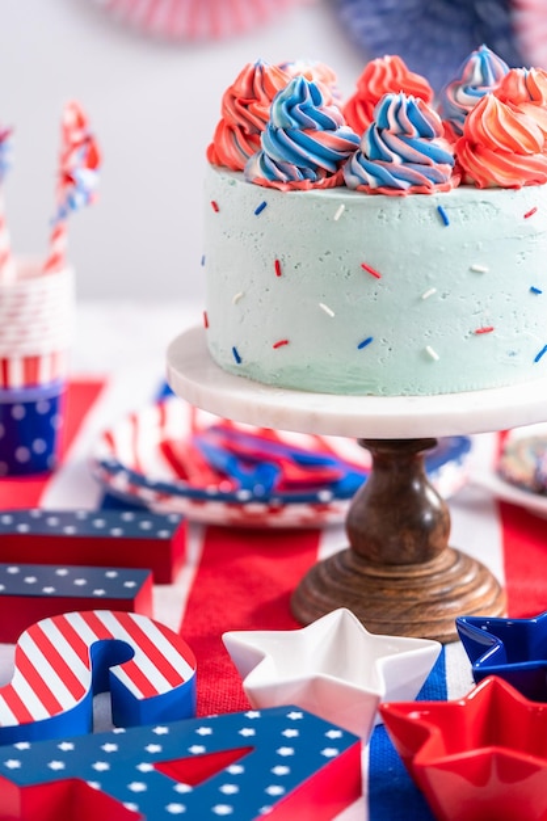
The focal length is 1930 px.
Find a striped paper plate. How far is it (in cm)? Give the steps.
Pixel: (217, 493)
Edge pixels: (91, 459), (463, 483)
Apparent size = √((463 − 91)² + (483 − 459)²) = 373 px
True size ≈ 21.9 cm
Distance from the camera = focal length × true size ÷ apparent size = 1930 × 21.9 ÷ 373 = 113.3 cm
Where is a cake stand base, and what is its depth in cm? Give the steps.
Pixel: (391, 496)
Edge pixels: (200, 328), (496, 614)
Apparent size = √((496 − 200)² + (614 − 328)²) = 412 px
True size ≈ 20.8 cm
Distance from the camera = focal length × true size ÷ apparent size = 1930 × 20.8 ÷ 412 = 97.4 cm
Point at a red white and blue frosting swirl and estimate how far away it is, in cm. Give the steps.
Pixel: (302, 140)
Edge pixels: (280, 188), (320, 89)
Apparent size = √((320 − 280)² + (188 − 89)²) = 107 px
True size ≈ 5.0 cm
Distance from the camera = focal length × true size ÷ apparent size = 1930 × 5.0 ÷ 107 = 90.2 cm
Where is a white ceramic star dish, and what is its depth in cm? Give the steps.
Pixel: (332, 668)
Edge pixels: (232, 660), (426, 673)
Apparent size = √((426 − 232)² + (673 − 660)²) = 194 px
True size ≈ 8.8 cm
Distance from the camera = focal length × true size ÷ apparent size = 1930 × 8.8 ÷ 194 = 87.5 cm
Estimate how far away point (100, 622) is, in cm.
92.8
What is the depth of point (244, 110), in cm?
94.5
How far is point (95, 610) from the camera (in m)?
0.958
